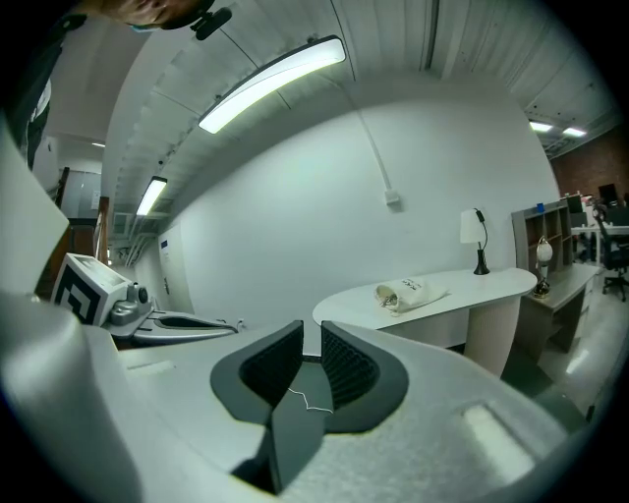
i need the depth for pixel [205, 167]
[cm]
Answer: 169.5 cm
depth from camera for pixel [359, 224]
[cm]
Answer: 104.8 cm
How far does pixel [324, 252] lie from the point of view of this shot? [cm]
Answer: 115.3 cm
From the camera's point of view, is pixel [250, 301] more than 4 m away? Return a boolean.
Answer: false
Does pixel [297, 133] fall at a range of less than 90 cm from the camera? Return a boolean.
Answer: false
